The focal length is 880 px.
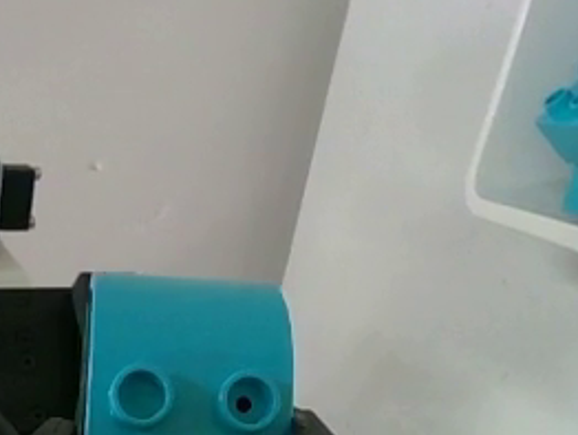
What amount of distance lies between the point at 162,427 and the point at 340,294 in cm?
46.3

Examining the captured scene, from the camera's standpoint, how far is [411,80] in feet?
1.829

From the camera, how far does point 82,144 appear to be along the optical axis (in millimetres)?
734

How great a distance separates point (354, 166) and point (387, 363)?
174 millimetres

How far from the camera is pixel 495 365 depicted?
1.270ft

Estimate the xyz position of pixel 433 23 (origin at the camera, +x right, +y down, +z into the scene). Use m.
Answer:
(0.085, -0.115, 0.547)

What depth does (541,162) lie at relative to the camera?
0.316 m

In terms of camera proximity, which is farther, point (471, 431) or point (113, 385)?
point (471, 431)

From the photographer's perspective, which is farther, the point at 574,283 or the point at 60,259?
the point at 60,259

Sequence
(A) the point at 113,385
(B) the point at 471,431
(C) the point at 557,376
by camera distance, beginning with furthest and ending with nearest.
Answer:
(B) the point at 471,431 > (C) the point at 557,376 > (A) the point at 113,385

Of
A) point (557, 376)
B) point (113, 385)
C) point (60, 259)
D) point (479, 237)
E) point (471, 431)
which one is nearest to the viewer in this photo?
point (113, 385)

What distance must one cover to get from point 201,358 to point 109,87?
2.088 ft

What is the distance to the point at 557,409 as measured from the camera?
337 millimetres

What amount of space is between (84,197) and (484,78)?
15.25 inches

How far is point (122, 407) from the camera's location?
124 millimetres

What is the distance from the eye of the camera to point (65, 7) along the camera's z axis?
72.4 cm

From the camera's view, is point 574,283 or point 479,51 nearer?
point 574,283

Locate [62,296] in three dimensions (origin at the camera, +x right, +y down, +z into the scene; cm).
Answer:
(-7.3, 2.6, 27.8)

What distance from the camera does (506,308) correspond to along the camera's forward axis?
390 millimetres

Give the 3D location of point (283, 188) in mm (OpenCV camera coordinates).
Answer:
(-6, -24, 784)

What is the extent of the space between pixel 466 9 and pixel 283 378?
0.412 m

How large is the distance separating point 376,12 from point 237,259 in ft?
0.807

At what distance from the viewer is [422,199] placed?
0.500 metres
